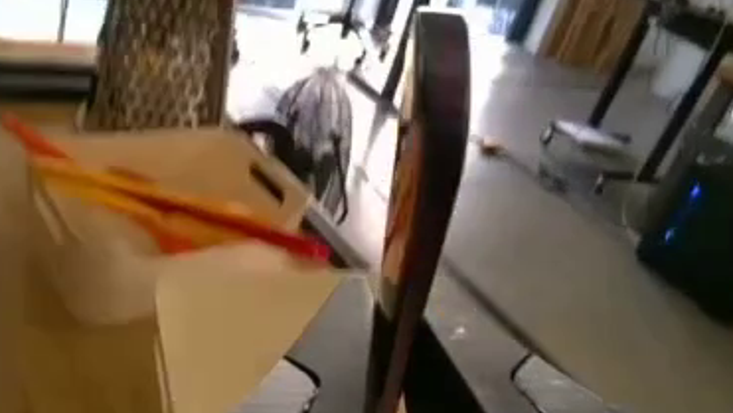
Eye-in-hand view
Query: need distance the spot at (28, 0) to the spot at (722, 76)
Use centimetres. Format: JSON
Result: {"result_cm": 326.4}
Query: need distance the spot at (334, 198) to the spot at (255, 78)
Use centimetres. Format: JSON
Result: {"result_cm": 133.3}
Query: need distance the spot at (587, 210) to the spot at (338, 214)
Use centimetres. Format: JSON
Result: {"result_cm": 150.3}
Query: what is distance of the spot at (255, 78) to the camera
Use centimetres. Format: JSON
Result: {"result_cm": 329.3}
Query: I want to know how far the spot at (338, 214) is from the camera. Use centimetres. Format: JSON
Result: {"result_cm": 228.6}
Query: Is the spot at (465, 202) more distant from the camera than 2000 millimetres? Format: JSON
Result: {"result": true}
